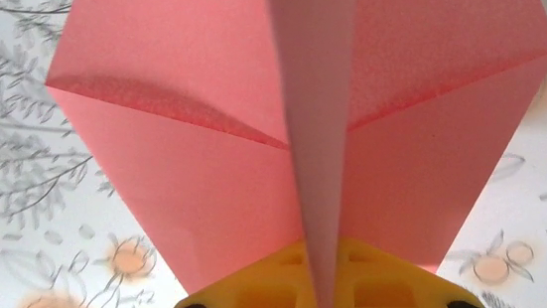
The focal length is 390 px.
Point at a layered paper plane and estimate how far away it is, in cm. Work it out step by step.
Pixel: (389, 82)
Endpoints: (57, 99), (531, 99)
Size in pixels = 531 - 57 = 474 px
Physical size ≈ 9.3 cm
Depth = focal length · physical size / size in pixels = 390 · 9.3 / 474 = 7.7 cm
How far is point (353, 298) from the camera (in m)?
0.065
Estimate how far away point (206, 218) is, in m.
0.085
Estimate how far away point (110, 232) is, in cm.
15.3
